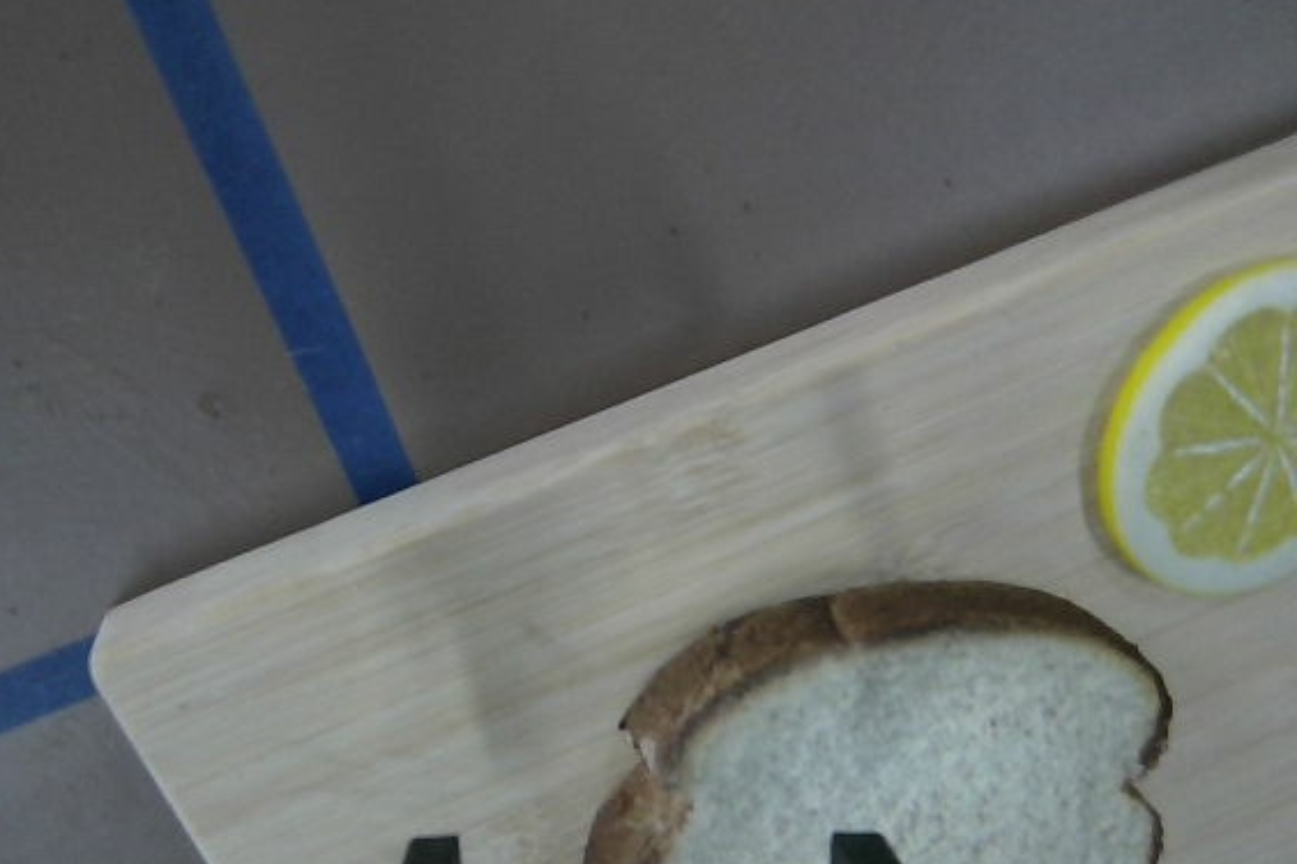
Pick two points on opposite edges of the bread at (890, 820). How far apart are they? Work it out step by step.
Actual span ≈ 9.7 cm
Opposite edges: (597, 820), (1155, 820)
Apparent span = 1155 − 597 = 558 px
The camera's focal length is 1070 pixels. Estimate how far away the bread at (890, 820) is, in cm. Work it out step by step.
Distance from the camera = focal length × actual span / apparent span = 1070 × 9.7 / 558 = 18.6 cm
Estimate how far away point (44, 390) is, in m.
0.152
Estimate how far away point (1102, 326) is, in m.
0.165
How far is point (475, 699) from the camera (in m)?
0.167
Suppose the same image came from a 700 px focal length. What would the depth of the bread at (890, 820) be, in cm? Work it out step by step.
Distance from the camera = focal length × actual span / apparent span = 700 × 9.7 / 558 = 12.2 cm
